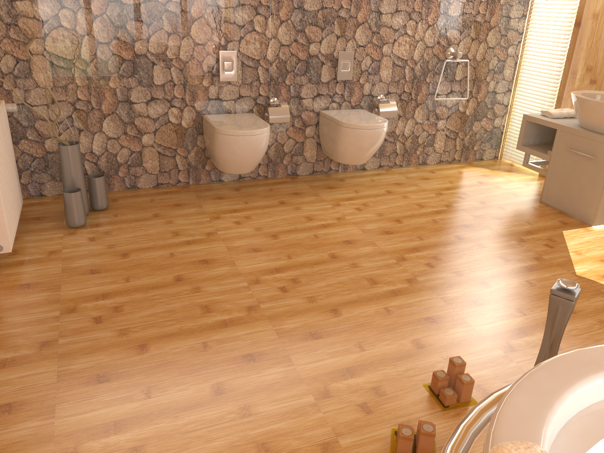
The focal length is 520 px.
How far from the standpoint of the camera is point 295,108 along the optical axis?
3.84m

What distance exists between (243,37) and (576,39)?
8.15 ft

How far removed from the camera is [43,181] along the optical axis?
3399 millimetres

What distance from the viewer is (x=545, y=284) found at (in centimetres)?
266

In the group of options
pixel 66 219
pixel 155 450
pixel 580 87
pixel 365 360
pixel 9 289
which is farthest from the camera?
pixel 580 87

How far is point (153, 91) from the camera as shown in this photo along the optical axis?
135 inches

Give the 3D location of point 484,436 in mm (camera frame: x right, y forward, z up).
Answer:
(596, 1708, -685)

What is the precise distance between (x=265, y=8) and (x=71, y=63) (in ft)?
4.22

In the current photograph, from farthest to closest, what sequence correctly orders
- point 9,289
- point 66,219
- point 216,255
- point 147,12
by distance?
point 147,12, point 66,219, point 216,255, point 9,289

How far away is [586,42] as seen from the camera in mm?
3846

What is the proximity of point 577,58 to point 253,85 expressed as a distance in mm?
2436

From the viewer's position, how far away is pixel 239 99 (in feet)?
12.0

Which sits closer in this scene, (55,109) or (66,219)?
(66,219)

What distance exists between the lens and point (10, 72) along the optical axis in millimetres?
3094

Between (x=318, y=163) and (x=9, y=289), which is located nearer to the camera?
(x=9, y=289)

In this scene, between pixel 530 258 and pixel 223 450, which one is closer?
pixel 223 450

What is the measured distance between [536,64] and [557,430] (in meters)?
4.12

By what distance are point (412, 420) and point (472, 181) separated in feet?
9.10

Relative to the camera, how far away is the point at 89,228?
304 centimetres

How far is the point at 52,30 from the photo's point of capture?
3.09 metres

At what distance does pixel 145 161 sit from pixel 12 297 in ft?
4.87

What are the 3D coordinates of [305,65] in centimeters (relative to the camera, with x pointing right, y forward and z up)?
(2, 374, 115)

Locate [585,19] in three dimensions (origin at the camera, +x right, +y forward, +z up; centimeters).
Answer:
(208, 383, 152)
